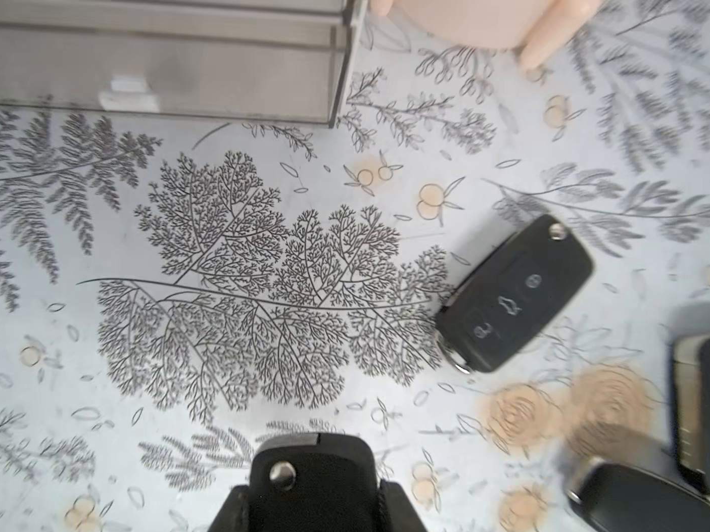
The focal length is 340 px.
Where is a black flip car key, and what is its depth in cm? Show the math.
Location: (313, 497)
Edges: (248, 519), (377, 519)
Span in the image = 377 - 248 = 129 px
Real span ≈ 3.0 cm
Distance = focal length * real span / span in the image = 340 * 3.0 / 129 = 7.9 cm
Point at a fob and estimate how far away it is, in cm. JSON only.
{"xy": [532, 274], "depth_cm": 13.6}
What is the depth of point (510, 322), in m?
0.14
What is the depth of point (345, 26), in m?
0.10
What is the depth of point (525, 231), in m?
0.14
